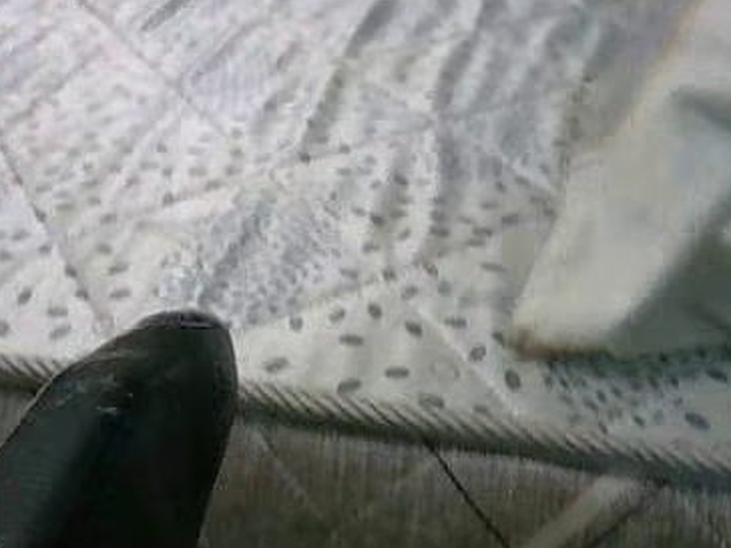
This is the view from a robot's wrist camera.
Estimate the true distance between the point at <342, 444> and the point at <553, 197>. 16.5 centimeters
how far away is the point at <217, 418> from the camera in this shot 9.8 centimeters
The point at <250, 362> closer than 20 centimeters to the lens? Nope
